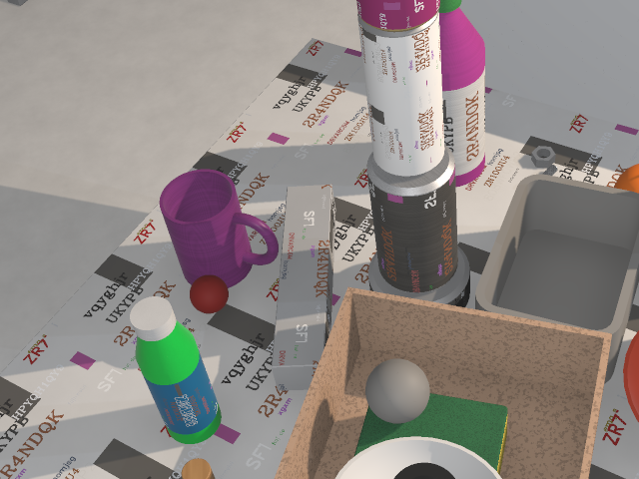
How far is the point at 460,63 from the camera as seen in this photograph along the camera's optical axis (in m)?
0.836

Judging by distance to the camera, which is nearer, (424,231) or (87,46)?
(424,231)

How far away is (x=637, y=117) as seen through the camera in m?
1.207

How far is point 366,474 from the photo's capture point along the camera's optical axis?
0.690 metres

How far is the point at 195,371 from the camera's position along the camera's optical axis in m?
0.732

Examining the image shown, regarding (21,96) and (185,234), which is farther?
(21,96)

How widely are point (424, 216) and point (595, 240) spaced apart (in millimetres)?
207

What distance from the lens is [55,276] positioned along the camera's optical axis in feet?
5.874

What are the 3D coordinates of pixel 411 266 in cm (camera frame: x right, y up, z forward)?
(7.3, -2.2, 78.5)

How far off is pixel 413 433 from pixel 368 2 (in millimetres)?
307

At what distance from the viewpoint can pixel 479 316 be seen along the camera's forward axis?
0.743 m

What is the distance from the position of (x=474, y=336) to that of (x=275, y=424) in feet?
0.564

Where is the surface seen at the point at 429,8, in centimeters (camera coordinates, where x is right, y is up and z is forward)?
(6.9, 14.4, 62.2)

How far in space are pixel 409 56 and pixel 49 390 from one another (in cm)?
42.3

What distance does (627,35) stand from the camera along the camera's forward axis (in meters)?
1.133

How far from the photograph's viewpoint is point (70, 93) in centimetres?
214.5

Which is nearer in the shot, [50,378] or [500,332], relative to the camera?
[500,332]
